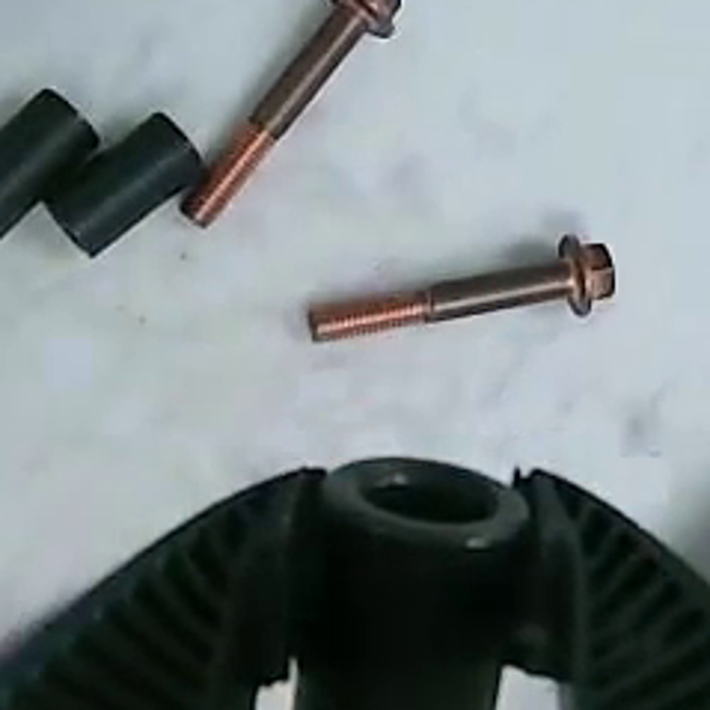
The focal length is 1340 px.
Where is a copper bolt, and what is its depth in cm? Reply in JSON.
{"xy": [580, 277], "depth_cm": 31.7}
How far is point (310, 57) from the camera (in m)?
0.313
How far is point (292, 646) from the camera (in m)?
0.122
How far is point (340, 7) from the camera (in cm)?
31.6
